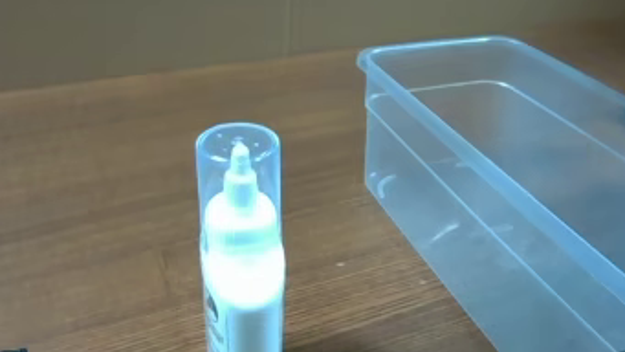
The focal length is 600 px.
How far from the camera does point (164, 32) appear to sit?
581 millimetres

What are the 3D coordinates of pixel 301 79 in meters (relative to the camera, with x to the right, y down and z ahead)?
(-0.011, -0.096, 0.597)

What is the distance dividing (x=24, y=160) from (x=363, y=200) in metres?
0.258

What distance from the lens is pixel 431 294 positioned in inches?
13.56

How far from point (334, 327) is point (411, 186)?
10.1cm

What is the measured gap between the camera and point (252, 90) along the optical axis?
57.2cm

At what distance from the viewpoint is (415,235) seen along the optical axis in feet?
1.234

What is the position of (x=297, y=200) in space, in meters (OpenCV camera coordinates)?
(-0.010, 0.017, 0.420)

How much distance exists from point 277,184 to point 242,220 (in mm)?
19

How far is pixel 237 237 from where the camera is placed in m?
0.205

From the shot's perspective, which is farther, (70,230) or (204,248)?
(70,230)

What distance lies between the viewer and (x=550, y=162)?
0.414 meters

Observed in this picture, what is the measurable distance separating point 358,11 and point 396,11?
0.049 m

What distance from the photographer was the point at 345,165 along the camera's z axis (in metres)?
0.463

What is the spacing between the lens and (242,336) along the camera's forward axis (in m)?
0.216

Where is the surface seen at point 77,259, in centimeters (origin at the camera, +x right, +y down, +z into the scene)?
(-14.1, 5.0, 36.1)

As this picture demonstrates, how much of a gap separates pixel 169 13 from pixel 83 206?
24.3 centimetres

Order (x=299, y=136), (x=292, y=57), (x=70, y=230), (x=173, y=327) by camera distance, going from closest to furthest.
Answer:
(x=173, y=327) < (x=70, y=230) < (x=299, y=136) < (x=292, y=57)

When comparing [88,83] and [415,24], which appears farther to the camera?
[415,24]

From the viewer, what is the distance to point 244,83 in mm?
584

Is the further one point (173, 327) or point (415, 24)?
point (415, 24)

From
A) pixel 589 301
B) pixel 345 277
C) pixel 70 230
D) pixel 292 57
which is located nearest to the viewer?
pixel 589 301

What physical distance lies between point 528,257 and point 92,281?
239mm
